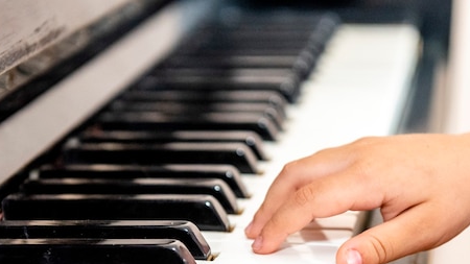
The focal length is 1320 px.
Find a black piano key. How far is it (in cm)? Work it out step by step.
Position in the image: (118, 208)
Opposite edges: (1, 204), (225, 212)
Apparent size = sqrt((225 - 1)**2 + (212 - 204)**2) = 224 px
Physical size ~ 9.0 cm
Depth = focal length * physical size / apparent size = 1320 * 9.0 / 224 = 53.0 cm
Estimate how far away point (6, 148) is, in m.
0.561
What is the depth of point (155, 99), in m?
0.691
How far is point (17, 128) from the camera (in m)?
0.571
